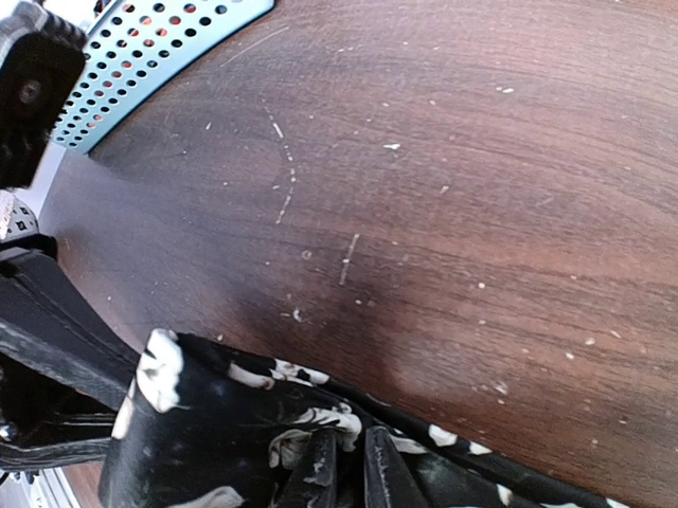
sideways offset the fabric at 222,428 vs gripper 0.027 meters to the left
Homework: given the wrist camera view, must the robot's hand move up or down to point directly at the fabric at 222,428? up
